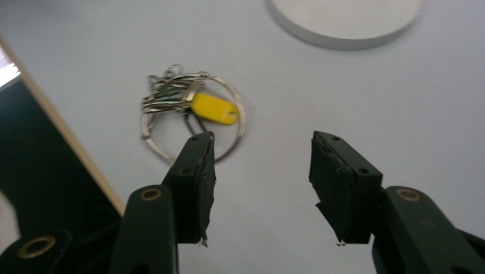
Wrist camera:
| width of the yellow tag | 2.3 centimetres |
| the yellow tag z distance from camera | 22.7 centimetres |
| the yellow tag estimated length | 4.5 centimetres |
